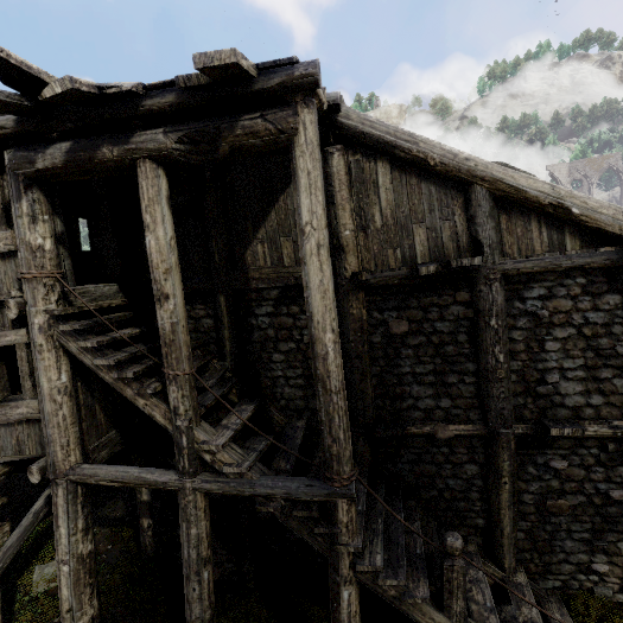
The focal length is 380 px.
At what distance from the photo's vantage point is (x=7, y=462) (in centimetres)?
632

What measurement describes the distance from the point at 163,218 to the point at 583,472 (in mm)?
8102

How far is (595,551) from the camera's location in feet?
22.8

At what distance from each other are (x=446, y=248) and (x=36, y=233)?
6754 mm

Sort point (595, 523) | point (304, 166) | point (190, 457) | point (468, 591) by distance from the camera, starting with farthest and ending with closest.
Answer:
1. point (595, 523)
2. point (468, 591)
3. point (190, 457)
4. point (304, 166)

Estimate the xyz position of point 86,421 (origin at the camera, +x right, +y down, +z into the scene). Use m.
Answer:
(-3.98, 1.95, 6.55)

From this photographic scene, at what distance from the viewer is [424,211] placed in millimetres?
6821

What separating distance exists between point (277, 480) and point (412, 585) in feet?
7.85

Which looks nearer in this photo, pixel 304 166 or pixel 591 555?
pixel 304 166

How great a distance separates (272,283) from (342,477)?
3.77 meters

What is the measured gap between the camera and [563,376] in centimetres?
666

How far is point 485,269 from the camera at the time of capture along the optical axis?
6580 millimetres

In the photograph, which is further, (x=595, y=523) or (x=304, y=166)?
(x=595, y=523)

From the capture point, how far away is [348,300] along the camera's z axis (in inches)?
280

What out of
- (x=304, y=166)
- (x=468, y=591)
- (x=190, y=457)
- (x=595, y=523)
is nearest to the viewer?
(x=304, y=166)

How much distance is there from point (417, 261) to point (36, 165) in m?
6.27

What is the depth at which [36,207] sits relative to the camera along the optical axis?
18.9 feet

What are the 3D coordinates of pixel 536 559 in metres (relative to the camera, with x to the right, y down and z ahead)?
(4.16, 4.58, 7.11)

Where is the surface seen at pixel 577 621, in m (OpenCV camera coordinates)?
(4.59, 5.36, 6.67)

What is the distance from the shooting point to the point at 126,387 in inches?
228

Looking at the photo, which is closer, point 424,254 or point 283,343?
point 424,254

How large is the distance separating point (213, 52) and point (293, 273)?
3.93 m

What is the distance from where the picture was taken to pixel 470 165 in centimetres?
644
